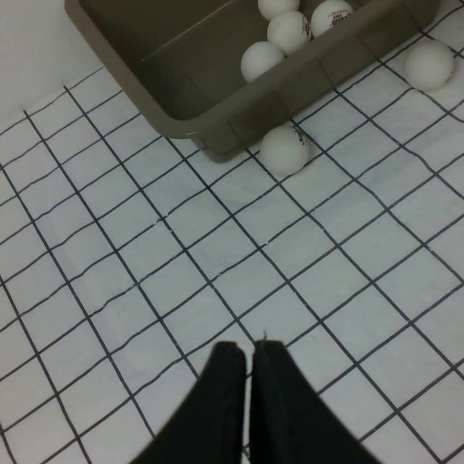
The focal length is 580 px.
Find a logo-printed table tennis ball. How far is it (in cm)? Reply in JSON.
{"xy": [261, 55], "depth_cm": 49.4}
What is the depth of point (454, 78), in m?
0.489
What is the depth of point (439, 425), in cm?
36.6
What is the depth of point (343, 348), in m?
0.402
